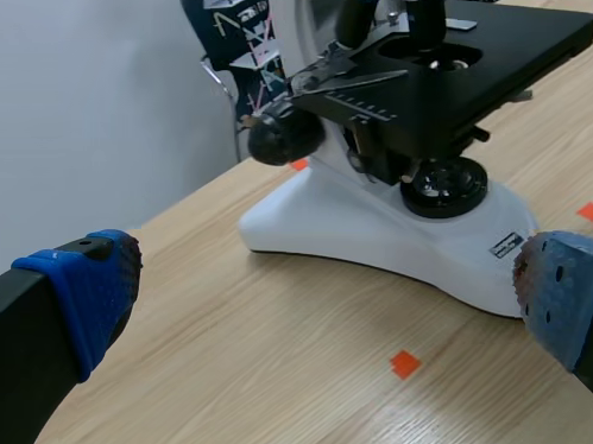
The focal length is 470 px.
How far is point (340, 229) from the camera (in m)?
0.40
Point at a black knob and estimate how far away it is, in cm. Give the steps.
Position in the image: (288, 132)
Edges: (257, 120), (311, 152)
Apparent size = sqrt((311 - 257)^2 + (152 - 120)^2) = 63 px
Real size ≈ 5.2 cm
Depth = focal length * real size / apparent size = 470 * 5.2 / 63 = 38.8 cm
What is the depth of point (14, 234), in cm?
123.4
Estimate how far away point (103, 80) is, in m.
1.28
